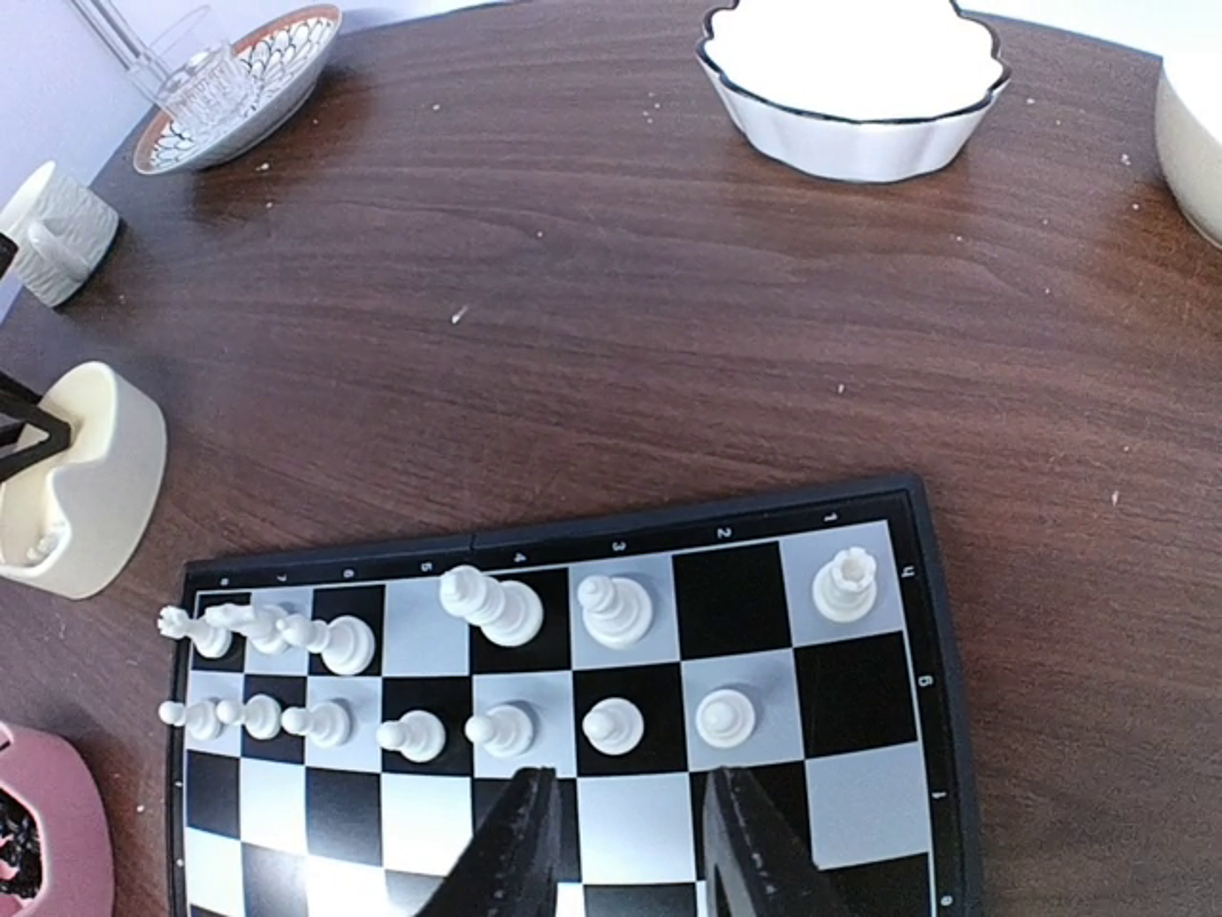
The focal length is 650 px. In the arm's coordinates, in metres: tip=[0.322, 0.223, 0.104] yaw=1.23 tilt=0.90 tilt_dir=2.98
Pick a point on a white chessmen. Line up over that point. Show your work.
White chessmen: pixel (506, 610)
Spot straight below the gripper: (696, 780)
Offset right in the picture ≈ -0.050 m
Offset up in the picture ≈ 0.048 m
Picture right, in the arm's axes = (cos(yaw), sin(yaw)) = (cos(1.23), sin(1.23)) = (0.334, 0.942)
Picture up, in the arm's axes = (-sin(yaw), cos(yaw)) = (-0.942, 0.334)
Move = offset right * picture right + offset up * picture up = -0.050 * (0.334, 0.942) + 0.048 * (-0.942, 0.334) = (-0.062, -0.031) m
New position = tip + move = (0.322, 0.223) + (-0.062, -0.031) = (0.260, 0.192) m
Distance to move = sqrt((-0.062)^2 + (-0.031)^2) = 0.069 m
Lined up before moving (within 0.02 m)? 0.069 >= 0.02, so no
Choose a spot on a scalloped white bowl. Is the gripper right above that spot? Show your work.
Scalloped white bowl: pixel (867, 90)
Spot straight below the gripper: (696, 780)
Offset right in the picture ≈ 0.106 m
Offset up in the picture ≈ 0.285 m
Picture right, in the arm's axes = (cos(yaw), sin(yaw)) = (cos(1.23), sin(1.23)) = (0.334, 0.942)
Picture up, in the arm's axes = (-sin(yaw), cos(yaw)) = (-0.942, 0.334)
Move = offset right * picture right + offset up * picture up = 0.106 * (0.334, 0.942) + 0.285 * (-0.942, 0.334) = (-0.233, 0.195) m
New position = tip + move = (0.322, 0.223) + (-0.233, 0.195) = (0.089, 0.418) m
Distance to move = sqrt((-0.233)^2 + 0.195^2) = 0.304 m
Lined up (within 0.02 m)? 0.304 >= 0.02, so no
